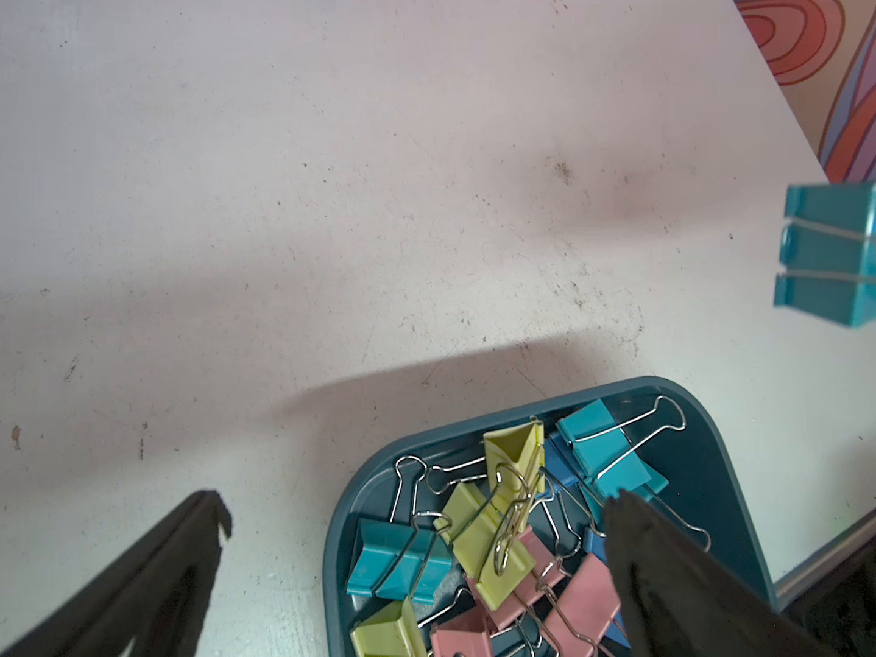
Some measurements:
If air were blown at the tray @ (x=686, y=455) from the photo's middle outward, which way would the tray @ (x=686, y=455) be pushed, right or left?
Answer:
right
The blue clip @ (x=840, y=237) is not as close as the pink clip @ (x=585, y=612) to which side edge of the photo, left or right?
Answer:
left
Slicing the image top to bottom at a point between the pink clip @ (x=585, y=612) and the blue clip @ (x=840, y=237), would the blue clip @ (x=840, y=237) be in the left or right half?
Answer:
right
